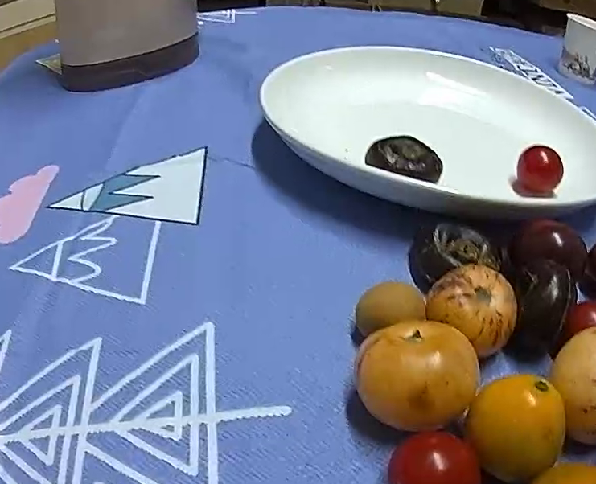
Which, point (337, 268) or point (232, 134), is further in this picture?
point (232, 134)

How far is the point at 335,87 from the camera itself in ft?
1.311

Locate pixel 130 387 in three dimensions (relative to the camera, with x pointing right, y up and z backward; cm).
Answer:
(-7.0, -5.5, -19.0)

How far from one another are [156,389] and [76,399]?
3.7 cm

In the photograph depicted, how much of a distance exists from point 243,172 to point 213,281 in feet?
0.337

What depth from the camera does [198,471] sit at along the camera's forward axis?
161 mm

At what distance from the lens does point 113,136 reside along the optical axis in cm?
37.3

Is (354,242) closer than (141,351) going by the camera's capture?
No

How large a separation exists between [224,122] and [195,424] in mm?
259

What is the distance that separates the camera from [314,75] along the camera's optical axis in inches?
15.49

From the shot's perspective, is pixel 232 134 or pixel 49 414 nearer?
pixel 49 414

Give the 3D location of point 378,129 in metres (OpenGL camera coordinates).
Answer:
(0.056, 0.084, -0.358)

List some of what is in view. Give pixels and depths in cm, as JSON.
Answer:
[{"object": "white oval dish", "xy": [314, 75], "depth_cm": 39.3}, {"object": "paper cup", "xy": [588, 47], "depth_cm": 52.0}]

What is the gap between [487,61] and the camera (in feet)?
1.808

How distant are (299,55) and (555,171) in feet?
1.076

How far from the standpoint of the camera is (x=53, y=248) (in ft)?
0.866

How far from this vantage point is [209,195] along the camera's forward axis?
298 millimetres

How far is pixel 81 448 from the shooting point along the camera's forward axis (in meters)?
0.167
